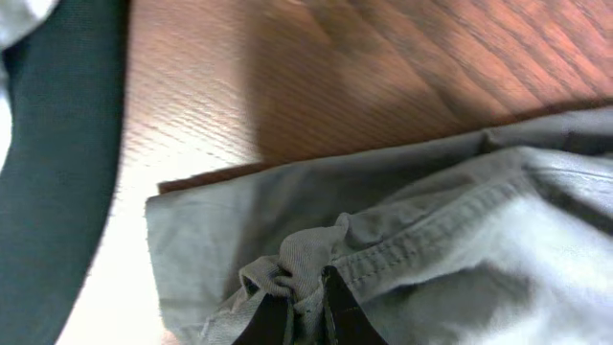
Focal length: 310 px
Find the distance between the point at <199, 102> and the camera. Round it. around 15 cm
How much is the distance from the point at <565, 131> to the point at <265, 211>? Round it. around 18 cm
The point at <565, 97> from the point at <437, 120>, distance? Round it. around 8 cm
How far is the point at <199, 102> from the point at <515, 194>? Round it. around 17 cm
From where this photo was taken, how far away is the point at <499, 201>? Round it. around 17 cm
Along the viewing direction, how far away is the point at <265, 211>? Round it. around 16 cm
